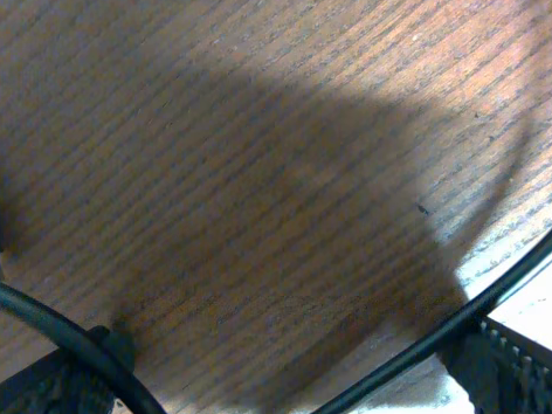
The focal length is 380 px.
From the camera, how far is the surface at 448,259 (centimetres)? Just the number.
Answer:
9.4
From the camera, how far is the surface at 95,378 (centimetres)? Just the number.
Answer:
8.2
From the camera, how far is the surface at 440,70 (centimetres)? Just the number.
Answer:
8.9
